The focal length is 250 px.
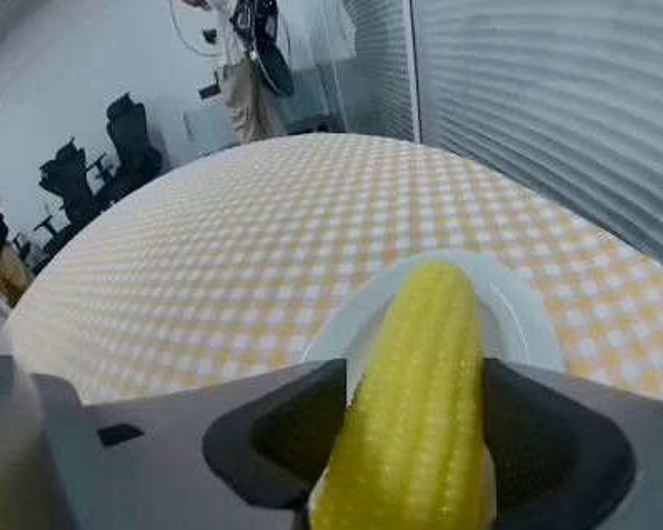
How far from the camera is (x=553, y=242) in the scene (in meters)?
0.129

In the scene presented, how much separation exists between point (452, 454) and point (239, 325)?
5.95 inches

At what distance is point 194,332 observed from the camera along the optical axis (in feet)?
0.623

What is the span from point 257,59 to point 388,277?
6.357 feet

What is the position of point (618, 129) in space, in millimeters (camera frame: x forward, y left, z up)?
(111, -252, 123)

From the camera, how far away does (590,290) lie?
9.7cm

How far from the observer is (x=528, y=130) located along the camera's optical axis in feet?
0.742

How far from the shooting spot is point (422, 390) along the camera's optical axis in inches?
3.17

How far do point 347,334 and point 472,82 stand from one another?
408 millimetres

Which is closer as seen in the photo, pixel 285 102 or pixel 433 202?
pixel 433 202

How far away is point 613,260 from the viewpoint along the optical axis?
0.099m

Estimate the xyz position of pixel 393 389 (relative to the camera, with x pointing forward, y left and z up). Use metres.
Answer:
(0.085, -0.020, -0.045)

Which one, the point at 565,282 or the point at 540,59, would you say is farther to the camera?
the point at 540,59

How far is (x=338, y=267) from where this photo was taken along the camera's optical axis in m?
0.184

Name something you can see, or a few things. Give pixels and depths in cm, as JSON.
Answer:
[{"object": "small white round plate", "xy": [525, 302], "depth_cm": 10.4}]

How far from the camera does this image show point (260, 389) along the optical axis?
86 mm

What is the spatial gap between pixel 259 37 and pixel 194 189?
1.759 meters

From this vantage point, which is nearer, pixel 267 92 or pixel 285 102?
pixel 267 92
